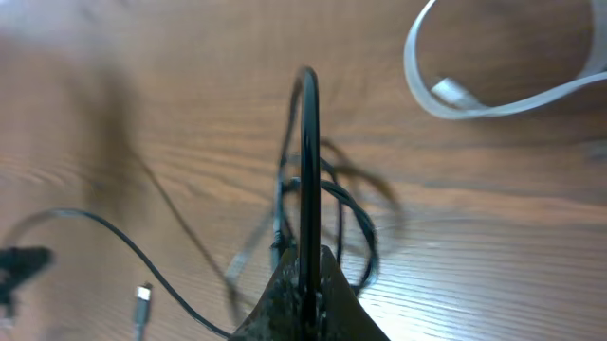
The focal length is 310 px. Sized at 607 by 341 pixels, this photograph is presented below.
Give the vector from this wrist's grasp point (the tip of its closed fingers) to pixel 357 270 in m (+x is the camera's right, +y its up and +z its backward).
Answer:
(0.041, -0.038, -0.127)

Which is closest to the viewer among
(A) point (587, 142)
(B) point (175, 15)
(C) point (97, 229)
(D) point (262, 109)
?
(A) point (587, 142)

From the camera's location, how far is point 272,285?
7.5cm

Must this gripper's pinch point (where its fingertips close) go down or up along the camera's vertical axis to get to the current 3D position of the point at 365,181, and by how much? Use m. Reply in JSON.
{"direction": "up", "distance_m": 0.026}

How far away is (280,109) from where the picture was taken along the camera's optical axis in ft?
0.854

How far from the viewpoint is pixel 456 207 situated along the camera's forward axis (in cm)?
19.4

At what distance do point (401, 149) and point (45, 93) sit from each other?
52.5cm

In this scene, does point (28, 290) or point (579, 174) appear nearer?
point (579, 174)

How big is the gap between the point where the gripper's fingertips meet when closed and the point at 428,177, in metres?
0.141

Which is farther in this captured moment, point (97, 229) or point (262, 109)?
point (97, 229)

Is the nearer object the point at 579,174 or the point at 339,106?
the point at 579,174

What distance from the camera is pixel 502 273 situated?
0.595 feet

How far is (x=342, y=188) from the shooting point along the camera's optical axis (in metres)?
0.230

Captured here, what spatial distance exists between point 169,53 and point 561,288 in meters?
0.380

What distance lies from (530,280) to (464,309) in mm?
41

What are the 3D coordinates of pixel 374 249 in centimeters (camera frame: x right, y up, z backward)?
(5.2, -5.7, -21.7)

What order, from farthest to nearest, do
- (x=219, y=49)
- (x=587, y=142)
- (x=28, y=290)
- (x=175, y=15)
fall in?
(x=28, y=290) → (x=175, y=15) → (x=219, y=49) → (x=587, y=142)

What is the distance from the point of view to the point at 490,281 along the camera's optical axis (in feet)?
0.602

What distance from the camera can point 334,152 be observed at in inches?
9.27

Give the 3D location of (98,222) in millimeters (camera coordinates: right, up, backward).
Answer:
(-248, -65, -375)

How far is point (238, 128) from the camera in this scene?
0.919 feet

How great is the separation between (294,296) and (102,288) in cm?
39.1

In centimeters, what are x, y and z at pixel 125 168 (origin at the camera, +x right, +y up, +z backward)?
(-20.2, 0.1, -35.4)

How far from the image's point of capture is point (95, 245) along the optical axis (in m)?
0.375

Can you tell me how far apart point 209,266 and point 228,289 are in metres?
0.029

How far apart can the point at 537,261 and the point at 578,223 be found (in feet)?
0.097

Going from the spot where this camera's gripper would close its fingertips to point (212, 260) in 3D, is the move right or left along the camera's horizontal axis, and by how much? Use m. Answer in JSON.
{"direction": "left", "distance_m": 0.081}
